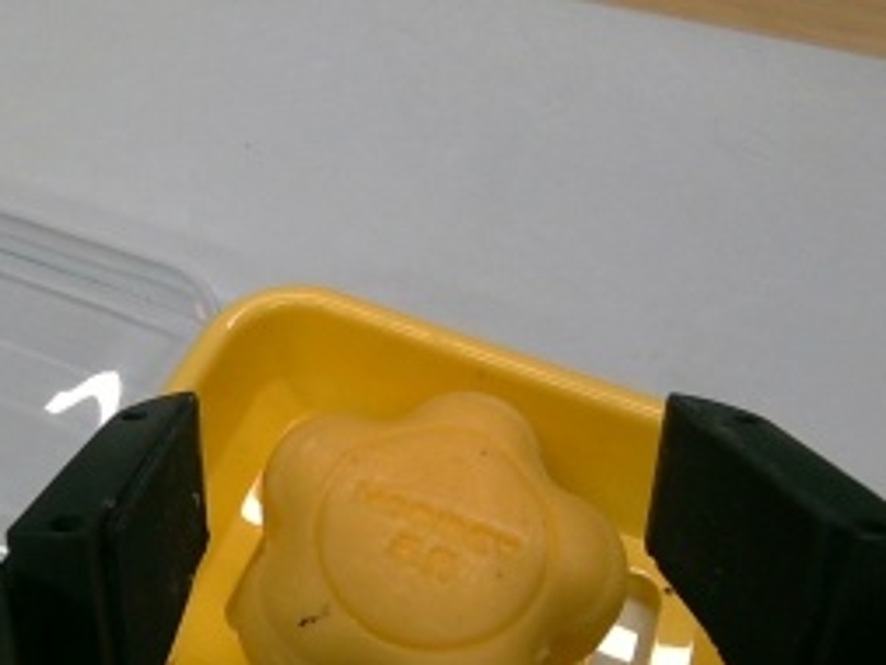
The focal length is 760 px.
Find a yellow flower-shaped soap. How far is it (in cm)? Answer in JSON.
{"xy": [428, 575], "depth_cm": 11.6}
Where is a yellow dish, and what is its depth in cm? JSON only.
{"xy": [358, 351], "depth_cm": 16.0}
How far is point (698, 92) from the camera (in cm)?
25.0
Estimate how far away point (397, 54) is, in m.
0.262
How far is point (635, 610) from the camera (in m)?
0.153
